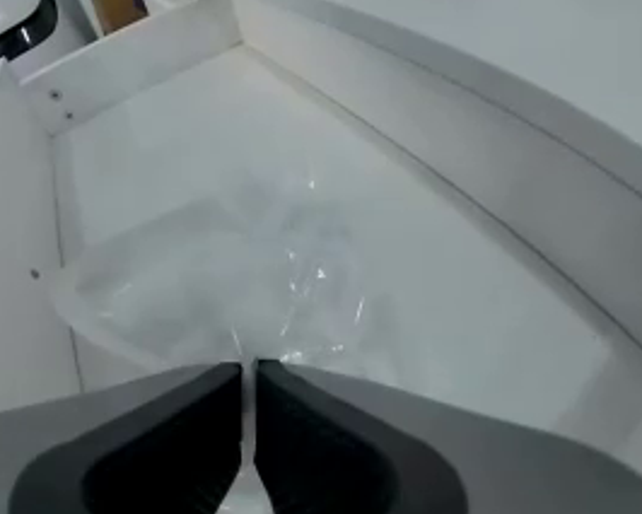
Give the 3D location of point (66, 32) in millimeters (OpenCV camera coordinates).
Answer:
(-867, -758, 903)

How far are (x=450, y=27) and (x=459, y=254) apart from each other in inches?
5.33

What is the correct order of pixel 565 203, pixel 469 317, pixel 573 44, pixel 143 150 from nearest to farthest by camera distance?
pixel 573 44 → pixel 565 203 → pixel 469 317 → pixel 143 150

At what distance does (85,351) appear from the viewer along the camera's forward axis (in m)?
0.217

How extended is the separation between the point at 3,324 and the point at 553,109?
26.5 centimetres

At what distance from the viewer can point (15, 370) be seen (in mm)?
144

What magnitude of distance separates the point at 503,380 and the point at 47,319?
269 millimetres

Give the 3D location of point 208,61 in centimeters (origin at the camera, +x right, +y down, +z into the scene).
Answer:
(-13.8, -24.7, 40.1)

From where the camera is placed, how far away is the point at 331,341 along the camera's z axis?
8.21 inches

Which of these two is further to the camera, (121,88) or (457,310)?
(121,88)

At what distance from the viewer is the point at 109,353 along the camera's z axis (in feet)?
0.709

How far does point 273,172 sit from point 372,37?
0.471 feet

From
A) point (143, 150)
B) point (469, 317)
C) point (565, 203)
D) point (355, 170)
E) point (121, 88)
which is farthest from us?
point (121, 88)

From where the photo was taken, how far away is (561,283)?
212 millimetres

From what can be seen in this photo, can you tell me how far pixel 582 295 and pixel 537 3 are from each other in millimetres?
166

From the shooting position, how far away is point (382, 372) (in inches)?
7.89

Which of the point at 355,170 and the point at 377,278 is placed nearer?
the point at 377,278

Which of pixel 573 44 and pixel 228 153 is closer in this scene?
pixel 573 44

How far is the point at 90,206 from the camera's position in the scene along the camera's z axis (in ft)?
0.943

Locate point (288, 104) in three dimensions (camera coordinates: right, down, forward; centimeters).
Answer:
(-2.9, -14.7, 33.3)

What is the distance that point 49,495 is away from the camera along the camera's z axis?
0.043 m

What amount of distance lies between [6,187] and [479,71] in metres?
0.306

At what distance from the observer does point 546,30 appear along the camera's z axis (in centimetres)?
14.0
